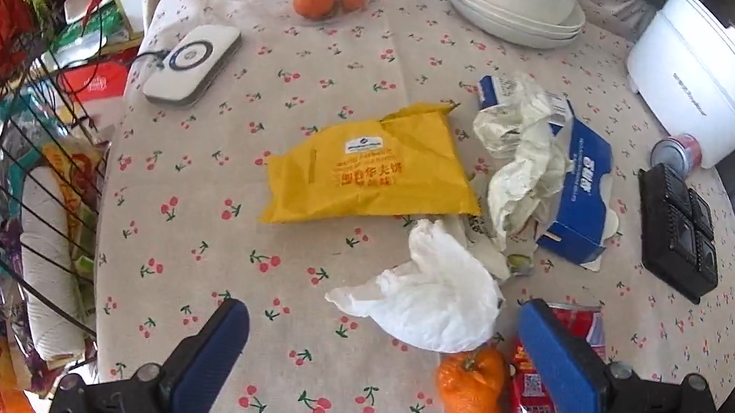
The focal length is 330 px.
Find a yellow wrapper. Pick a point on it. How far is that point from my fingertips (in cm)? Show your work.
Where the fingertips would meet: pixel (382, 296), depth ≈ 13.1 cm
Yellow wrapper: pixel (370, 166), depth ≈ 18.2 cm
Forward = object depth - fingertip depth = 18.2 - 13.1 = 5.1 cm
Right of the fingertips ≈ -0.6 cm
Down from the fingertips ≈ -6.0 cm
Total distance = sqrt(forward^2 + right^2 + down^2) = sqrt(5.1^2 + (-0.6)^2 + (-6.0)^2) = 7.9 cm
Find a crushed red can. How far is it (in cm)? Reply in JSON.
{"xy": [542, 401], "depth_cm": 13.5}
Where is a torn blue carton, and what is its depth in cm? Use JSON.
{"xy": [581, 195], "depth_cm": 19.4}
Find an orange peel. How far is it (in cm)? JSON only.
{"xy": [474, 401], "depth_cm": 13.8}
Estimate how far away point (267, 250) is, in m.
0.182
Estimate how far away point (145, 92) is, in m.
0.202
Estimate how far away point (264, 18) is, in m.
0.268
